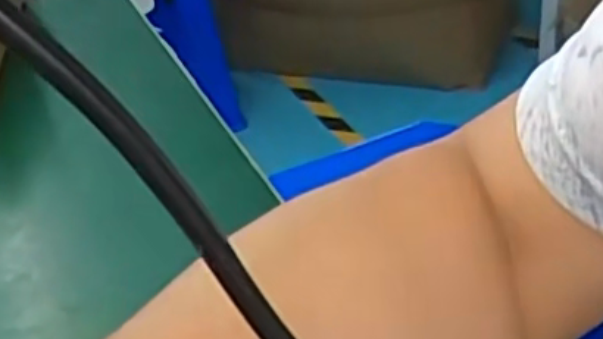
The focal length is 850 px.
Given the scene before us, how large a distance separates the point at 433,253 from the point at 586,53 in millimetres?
83

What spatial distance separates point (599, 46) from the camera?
0.917ft

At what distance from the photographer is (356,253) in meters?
0.28

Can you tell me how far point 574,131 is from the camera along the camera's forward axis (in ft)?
0.92

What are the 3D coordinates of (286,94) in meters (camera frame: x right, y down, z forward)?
(-0.040, -0.191, 2.153)

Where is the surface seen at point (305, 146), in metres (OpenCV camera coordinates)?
(0.007, -0.054, 1.927)

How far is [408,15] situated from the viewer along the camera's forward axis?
1.83m

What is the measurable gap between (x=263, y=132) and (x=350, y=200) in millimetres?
1657

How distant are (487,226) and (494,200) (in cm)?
1.3

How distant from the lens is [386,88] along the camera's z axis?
2.15 meters

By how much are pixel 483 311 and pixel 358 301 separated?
0.147 ft

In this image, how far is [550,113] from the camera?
0.953 ft

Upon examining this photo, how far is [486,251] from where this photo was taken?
0.29 m

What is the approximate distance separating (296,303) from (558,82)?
118 mm

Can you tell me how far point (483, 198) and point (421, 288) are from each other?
48 mm

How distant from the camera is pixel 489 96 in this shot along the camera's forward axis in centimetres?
202.3

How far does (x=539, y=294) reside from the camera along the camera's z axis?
307 mm

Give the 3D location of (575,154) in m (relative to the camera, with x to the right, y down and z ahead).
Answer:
(0.088, -0.005, 0.281)
